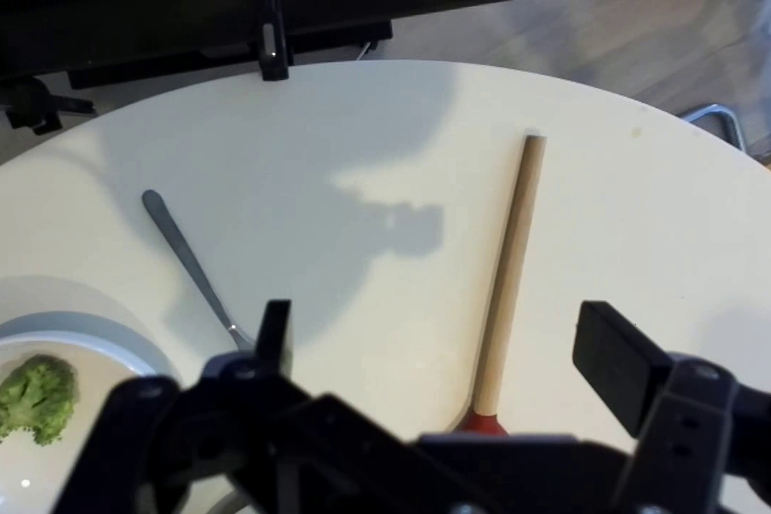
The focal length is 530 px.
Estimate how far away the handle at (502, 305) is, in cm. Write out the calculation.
Actual span ≈ 21.9 cm
Opposite edges: (482, 415), (533, 136)
Apparent span = √((533 − 482)² + (415 − 136)²) = 284 px
Depth = focal length × actual span ÷ apparent span = 530 × 21.9 ÷ 284 = 40.9 cm
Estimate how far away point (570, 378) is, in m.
0.433
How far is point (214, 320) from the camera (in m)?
0.398
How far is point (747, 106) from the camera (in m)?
1.199
